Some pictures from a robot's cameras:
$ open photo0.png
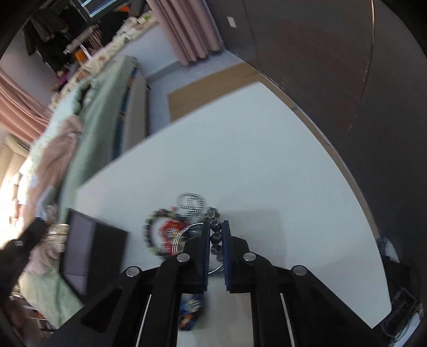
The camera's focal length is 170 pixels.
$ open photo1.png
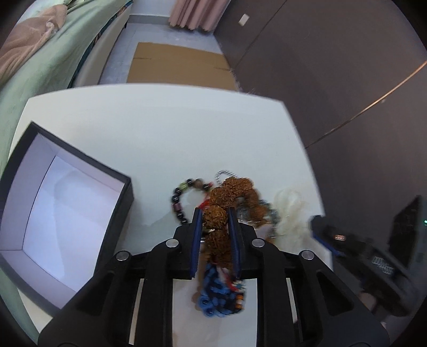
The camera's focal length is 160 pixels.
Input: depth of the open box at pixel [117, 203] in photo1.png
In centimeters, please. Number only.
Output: 8.1
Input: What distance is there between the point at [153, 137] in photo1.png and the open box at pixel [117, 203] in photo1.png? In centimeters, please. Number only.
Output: 10.0
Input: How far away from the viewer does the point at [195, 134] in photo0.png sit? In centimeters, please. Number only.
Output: 22.7
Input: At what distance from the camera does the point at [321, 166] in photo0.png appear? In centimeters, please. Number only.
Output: 14.4
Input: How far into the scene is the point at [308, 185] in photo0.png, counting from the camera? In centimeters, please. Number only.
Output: 14.2
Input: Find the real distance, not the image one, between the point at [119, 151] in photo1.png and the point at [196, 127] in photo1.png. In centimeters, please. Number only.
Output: 9.3
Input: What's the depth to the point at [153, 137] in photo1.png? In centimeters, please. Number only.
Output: 16.5
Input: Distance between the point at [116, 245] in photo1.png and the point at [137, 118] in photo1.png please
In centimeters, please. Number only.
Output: 13.3
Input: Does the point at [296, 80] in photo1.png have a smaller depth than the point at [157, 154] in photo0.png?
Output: no
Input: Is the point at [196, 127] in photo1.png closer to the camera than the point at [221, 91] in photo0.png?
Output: yes
